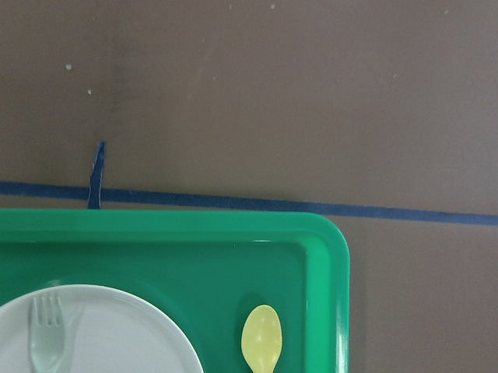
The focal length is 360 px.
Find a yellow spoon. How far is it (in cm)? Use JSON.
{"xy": [261, 332], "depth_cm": 29.1}
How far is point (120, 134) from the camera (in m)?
0.282
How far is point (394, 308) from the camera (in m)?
0.316
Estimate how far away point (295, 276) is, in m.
0.300
